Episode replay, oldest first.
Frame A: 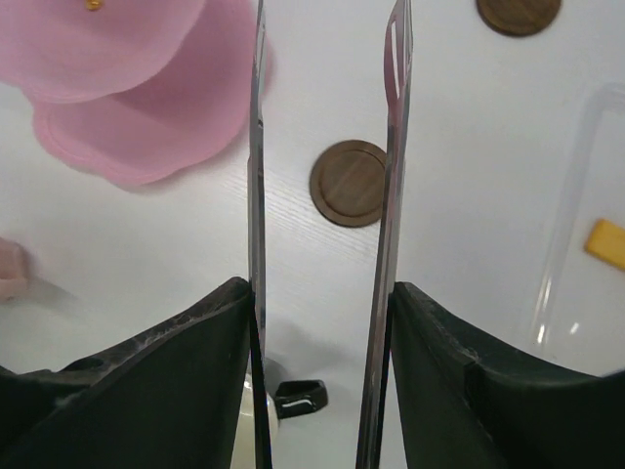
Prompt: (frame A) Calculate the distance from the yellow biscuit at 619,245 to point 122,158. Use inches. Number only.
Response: 19.8

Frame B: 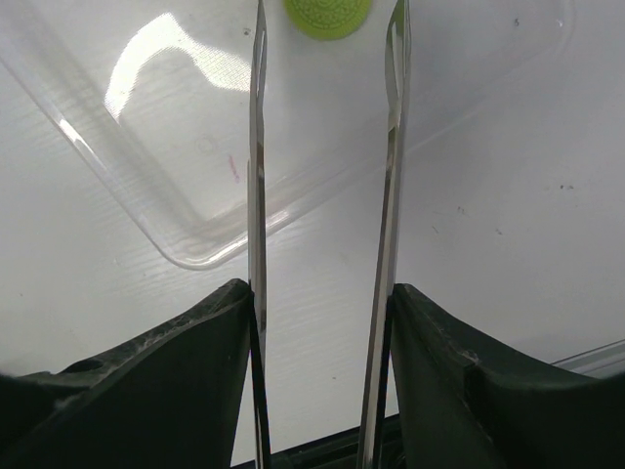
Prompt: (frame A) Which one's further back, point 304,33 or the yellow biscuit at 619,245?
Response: point 304,33

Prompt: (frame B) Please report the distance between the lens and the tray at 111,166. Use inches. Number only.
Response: 9.4

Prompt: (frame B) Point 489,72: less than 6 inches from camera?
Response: no

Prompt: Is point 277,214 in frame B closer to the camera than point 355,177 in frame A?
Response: yes

